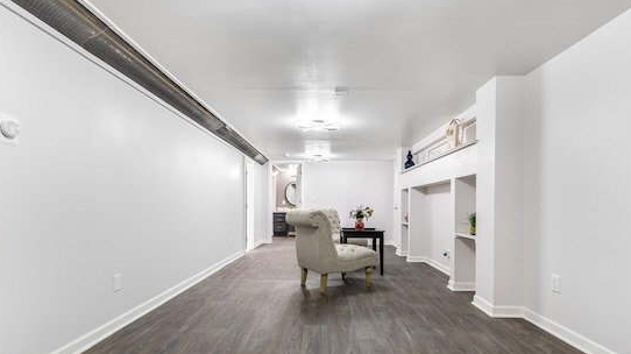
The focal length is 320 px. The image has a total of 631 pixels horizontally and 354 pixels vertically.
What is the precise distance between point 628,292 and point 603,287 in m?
0.17

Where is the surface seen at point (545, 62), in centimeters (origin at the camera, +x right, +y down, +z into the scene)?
(196, -97, 275)

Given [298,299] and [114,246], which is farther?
[298,299]

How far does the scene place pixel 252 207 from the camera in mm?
7515

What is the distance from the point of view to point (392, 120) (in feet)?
15.2

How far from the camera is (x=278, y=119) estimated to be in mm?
4608

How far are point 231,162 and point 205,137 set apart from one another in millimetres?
1247

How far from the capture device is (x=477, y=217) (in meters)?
3.30

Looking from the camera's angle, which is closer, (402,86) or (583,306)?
(583,306)

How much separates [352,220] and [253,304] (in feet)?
18.6

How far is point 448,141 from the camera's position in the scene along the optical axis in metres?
4.34

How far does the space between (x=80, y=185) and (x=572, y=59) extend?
372cm

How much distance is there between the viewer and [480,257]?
3.23m

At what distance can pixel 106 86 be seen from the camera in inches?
99.2

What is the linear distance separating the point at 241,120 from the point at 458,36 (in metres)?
3.17

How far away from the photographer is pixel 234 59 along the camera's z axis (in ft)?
8.94

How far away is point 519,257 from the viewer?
2.94 m

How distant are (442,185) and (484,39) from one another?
3.11m

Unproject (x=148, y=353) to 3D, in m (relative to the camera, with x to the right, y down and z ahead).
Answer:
(-1.15, 1.22, 2.18)

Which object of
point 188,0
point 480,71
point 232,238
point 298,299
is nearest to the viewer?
point 188,0

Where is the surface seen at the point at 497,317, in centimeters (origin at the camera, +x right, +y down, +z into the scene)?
(169, 130, 291)

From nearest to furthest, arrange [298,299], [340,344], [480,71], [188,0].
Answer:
[188,0] < [340,344] < [480,71] < [298,299]

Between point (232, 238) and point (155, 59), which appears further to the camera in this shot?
point (232, 238)
